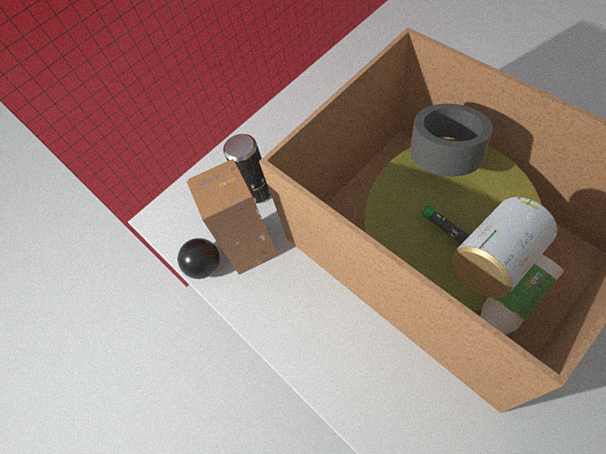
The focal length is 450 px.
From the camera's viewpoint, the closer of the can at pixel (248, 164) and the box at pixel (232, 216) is the box.
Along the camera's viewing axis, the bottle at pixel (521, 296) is fifty-five centimetres out.
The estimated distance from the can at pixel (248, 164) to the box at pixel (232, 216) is thirteen centimetres.
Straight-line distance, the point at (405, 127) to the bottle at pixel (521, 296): thirty-eight centimetres.
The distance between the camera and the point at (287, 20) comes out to one hundred eleven centimetres.
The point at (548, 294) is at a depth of sixty-six centimetres.
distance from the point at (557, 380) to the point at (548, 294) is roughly twenty-eight centimetres
